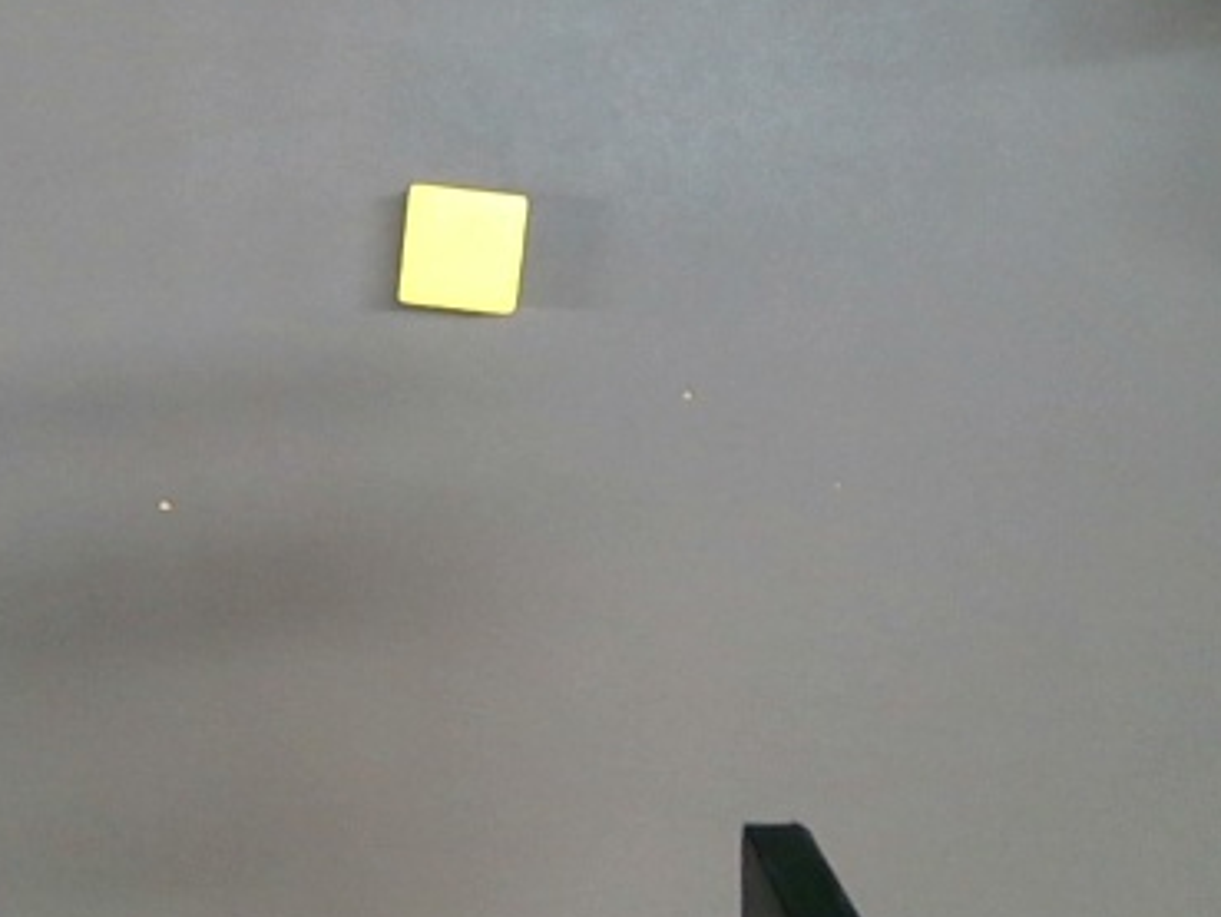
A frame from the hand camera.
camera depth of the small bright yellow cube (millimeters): 540
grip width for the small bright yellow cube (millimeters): 49
